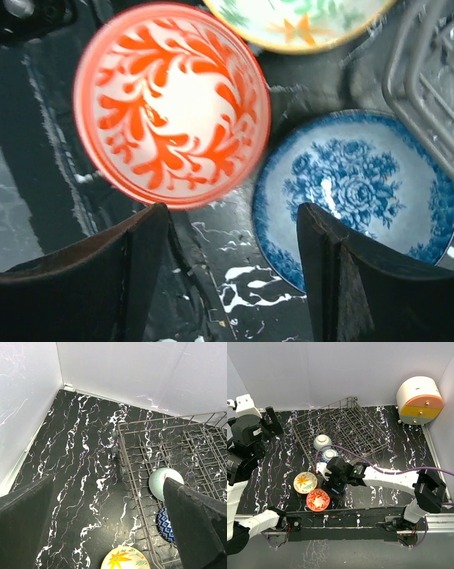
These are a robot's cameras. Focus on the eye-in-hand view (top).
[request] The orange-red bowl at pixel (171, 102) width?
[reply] 11.5 cm.
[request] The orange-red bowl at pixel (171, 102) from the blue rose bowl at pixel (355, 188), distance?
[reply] 14.3 cm.
